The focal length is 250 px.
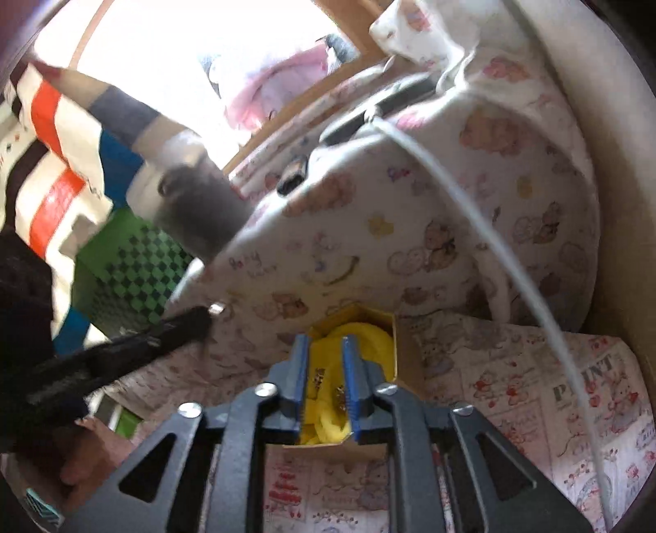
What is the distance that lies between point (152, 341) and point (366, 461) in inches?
5.83

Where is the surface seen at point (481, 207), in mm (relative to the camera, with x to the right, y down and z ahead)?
(88, -39, 119)

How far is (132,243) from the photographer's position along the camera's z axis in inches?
9.35

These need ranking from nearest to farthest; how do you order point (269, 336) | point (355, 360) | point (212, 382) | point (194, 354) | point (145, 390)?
point (355, 360), point (269, 336), point (194, 354), point (212, 382), point (145, 390)

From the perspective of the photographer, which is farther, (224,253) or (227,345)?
(227,345)

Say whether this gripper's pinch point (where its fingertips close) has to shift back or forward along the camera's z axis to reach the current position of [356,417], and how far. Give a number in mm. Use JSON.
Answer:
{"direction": "back", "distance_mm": 59}

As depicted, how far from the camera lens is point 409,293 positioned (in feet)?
0.611

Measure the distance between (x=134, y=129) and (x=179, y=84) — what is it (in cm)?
58.2

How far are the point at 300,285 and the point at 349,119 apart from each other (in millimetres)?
127

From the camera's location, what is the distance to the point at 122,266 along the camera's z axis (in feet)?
0.709

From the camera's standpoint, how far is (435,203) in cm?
14.0

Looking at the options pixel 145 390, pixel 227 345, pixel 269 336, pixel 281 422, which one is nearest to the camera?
pixel 281 422

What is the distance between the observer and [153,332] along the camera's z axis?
0.102 m

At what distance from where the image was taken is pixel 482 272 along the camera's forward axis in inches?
5.53

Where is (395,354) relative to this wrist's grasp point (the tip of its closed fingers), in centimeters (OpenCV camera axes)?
(3.8, 0.8, 0.6)

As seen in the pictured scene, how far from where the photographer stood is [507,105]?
0.251 feet

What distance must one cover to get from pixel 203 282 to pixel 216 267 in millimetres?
26

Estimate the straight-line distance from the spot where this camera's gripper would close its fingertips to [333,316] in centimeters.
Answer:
8.5

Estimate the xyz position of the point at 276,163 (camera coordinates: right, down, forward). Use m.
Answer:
(-0.051, -0.115, 0.234)

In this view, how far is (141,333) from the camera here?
0.316 ft

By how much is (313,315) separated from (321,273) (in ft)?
0.187

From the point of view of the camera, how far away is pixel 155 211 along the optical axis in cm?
17.9

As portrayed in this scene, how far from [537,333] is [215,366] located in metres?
0.372

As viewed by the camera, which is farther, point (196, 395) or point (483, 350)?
point (196, 395)

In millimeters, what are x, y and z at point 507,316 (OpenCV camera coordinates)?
(138, 30, 153)

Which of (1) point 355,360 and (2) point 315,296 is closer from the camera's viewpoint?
(1) point 355,360

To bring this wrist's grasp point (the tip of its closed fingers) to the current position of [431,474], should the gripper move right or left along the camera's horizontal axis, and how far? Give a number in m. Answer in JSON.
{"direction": "right", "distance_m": 0.023}
